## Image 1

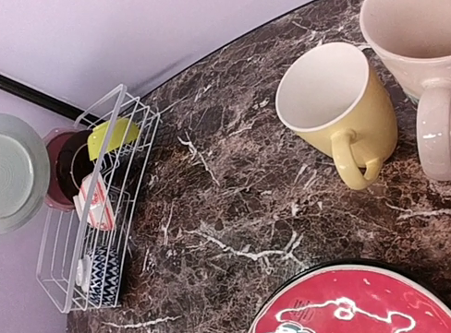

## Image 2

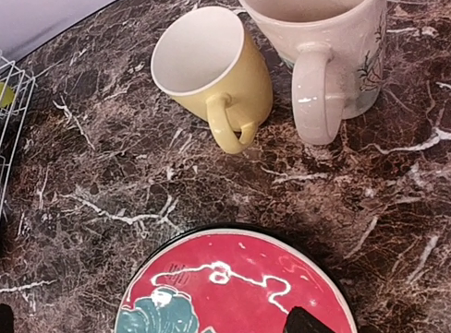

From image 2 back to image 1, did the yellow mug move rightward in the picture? yes
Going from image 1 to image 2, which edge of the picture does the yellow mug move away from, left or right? right
